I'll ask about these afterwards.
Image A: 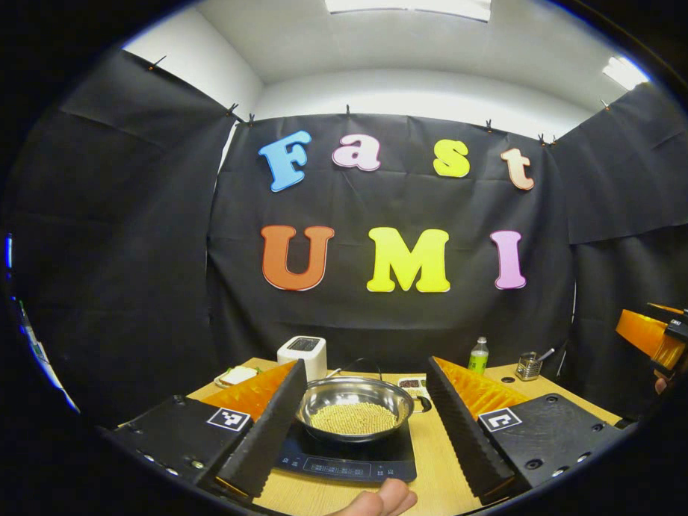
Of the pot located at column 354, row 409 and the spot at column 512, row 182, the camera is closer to the pot located at column 354, row 409.
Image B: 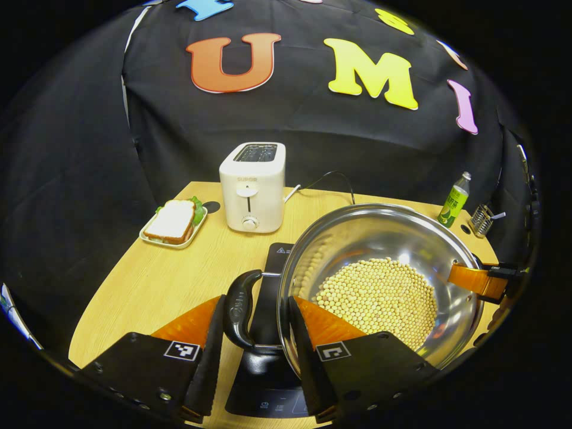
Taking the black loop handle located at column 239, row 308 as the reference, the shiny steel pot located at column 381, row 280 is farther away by ninety-nine millimetres.
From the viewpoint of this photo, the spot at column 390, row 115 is four hundred ninety-eight millimetres away.
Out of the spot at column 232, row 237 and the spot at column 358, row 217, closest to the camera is the spot at column 358, row 217.
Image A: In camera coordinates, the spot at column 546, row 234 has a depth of seven hundred eighty-seven millimetres.
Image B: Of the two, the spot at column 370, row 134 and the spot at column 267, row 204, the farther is the spot at column 370, row 134.
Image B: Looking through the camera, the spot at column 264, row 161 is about three hundred twenty-six millimetres away.
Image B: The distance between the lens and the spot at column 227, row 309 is one hundred fourteen millimetres.
